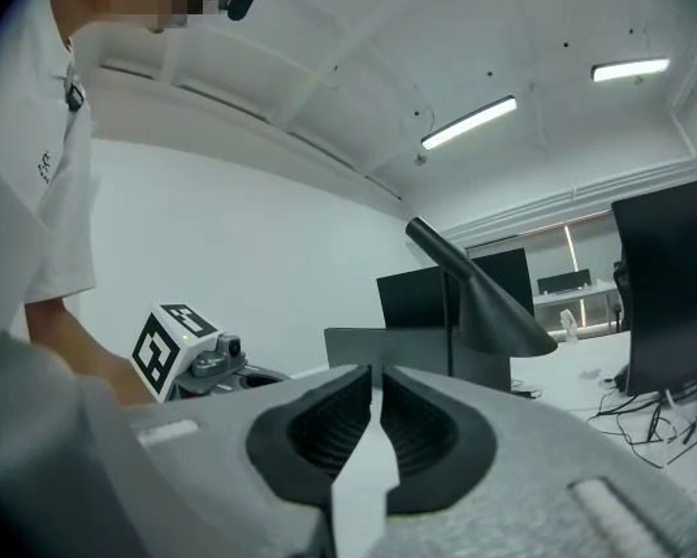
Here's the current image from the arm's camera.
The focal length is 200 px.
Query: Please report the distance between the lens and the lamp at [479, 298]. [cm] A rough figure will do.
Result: 25
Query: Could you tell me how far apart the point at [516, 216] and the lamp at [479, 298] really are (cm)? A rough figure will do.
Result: 310
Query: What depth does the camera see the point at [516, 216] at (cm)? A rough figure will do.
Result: 218
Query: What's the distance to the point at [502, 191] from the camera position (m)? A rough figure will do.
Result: 2.40
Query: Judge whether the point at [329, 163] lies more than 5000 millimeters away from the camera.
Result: No.
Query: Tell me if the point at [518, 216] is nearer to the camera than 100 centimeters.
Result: No.
